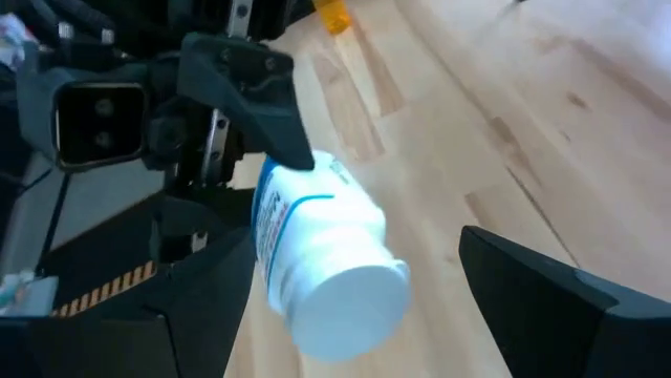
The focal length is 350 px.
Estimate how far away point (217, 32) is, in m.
0.173
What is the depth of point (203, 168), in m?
0.205
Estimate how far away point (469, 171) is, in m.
0.311
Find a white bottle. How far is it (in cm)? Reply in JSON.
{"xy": [337, 277], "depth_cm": 10.4}
